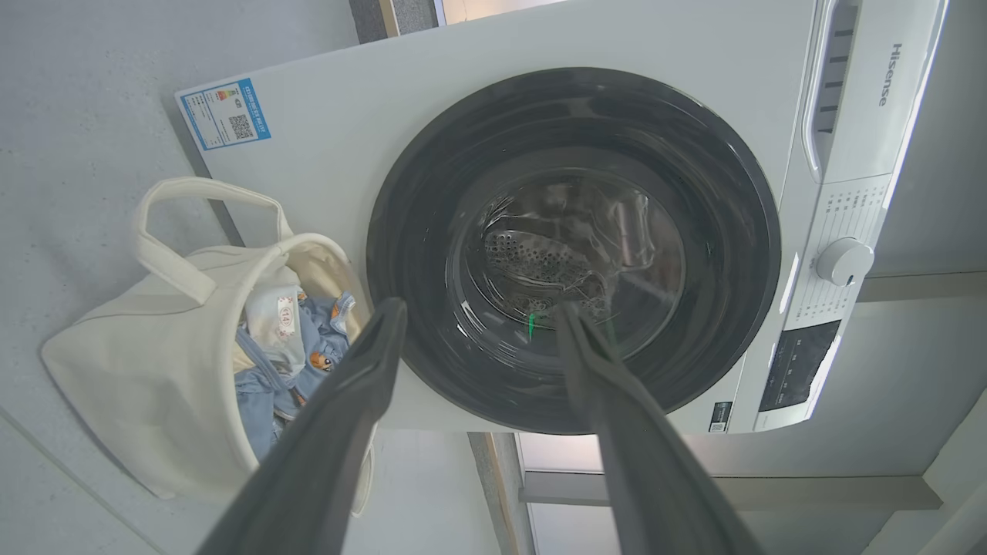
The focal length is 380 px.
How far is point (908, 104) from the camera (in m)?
0.36
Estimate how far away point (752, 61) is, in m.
0.34
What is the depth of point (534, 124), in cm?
39.0
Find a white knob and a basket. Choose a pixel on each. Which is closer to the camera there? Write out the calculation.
White knob: at (844, 260), depth ≈ 42.4 cm
Basket: at (155, 370), depth ≈ 31.0 cm
Comparison: 31.0 < 42.4
Closer: basket
